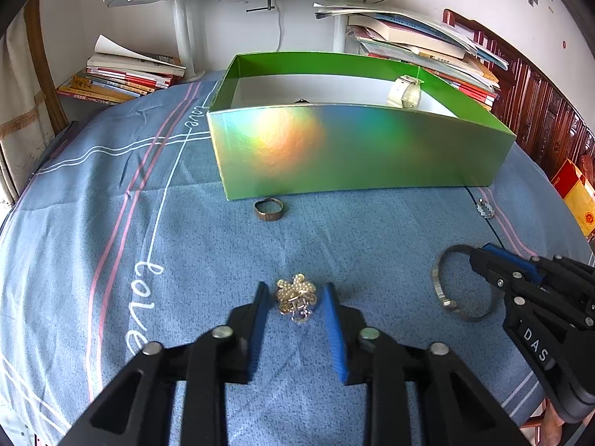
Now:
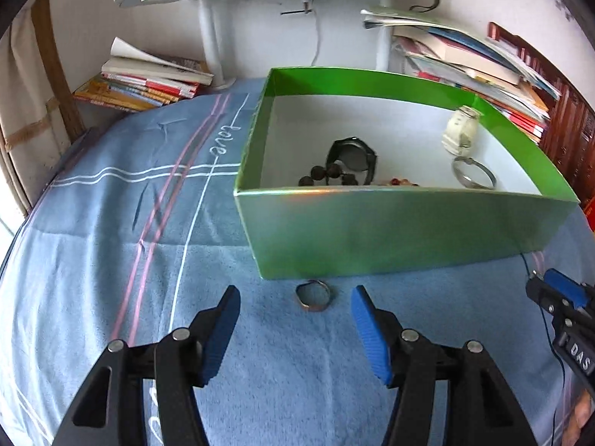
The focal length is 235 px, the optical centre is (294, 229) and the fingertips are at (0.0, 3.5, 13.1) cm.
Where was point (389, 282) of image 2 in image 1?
[336, 199]
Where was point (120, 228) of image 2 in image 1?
[109, 187]
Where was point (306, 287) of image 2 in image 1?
[264, 204]
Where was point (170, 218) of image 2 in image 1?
[152, 173]
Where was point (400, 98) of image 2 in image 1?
[349, 73]
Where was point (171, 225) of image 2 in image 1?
[153, 177]
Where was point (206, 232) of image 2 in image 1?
[182, 177]
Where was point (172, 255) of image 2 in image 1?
[154, 196]
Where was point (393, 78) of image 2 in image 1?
[342, 57]
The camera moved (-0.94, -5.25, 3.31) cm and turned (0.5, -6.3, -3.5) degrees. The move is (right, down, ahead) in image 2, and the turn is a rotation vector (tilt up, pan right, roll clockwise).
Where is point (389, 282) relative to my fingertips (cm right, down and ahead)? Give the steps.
In image 1: (336, 199)
Lens distortion: small
Corrected for the turn = (336, 199) rotated by (-0.5, 6.3, 3.5) degrees = (365, 204)
Shift in y = 204 - 282 = -78 px
Pixels from centre = 204 - 229 = -25 px
Depth = (focal length × move down - pixels from centre × move ahead) / shift = (235 × (-5.25) - (-25) × 3.31) / (-78) = (-1233.75 - (-82.75)) / (-78) = -1151 / (-78) = 14.8 cm
Right of the camera ≈ 6.5 cm
Down from the camera ≈ 3.6 cm
Offset = (right, down, depth) - fingertips = (6.5, 3.6, 14.8) - (0.0, 3.5, 13.1) = (6.5, 0.1, 1.7) cm
Between the fingers? no
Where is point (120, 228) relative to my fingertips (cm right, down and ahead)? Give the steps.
In image 1: (109, 187)
Lens distortion: too large to triangulate
Depth by eye ≈ 17.4 cm
Right of the camera ≈ -16.0 cm
Down from the camera ≈ -0.1 cm
Offset = (right, down, depth) - fingertips = (-16.0, -0.1, 17.4) - (0.0, 3.5, 13.1) = (-16.0, -3.6, 4.3) cm
Between the fingers? no
